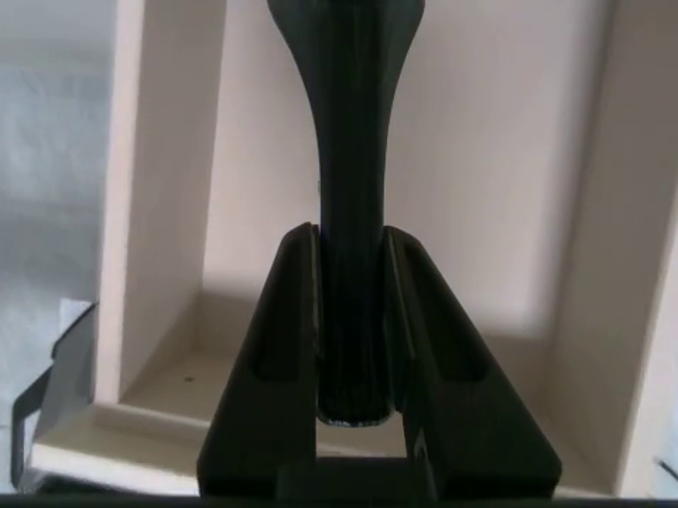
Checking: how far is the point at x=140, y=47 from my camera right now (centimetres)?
approximately 28.4 centimetres

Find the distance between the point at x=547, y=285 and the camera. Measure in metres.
approximately 0.415 metres

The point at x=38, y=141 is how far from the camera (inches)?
approximately 33.8 inches

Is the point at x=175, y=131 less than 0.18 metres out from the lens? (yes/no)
no

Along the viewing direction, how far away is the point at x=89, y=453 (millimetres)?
approximately 281 millimetres

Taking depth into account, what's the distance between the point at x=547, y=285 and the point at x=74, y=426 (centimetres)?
approximately 38.7 centimetres

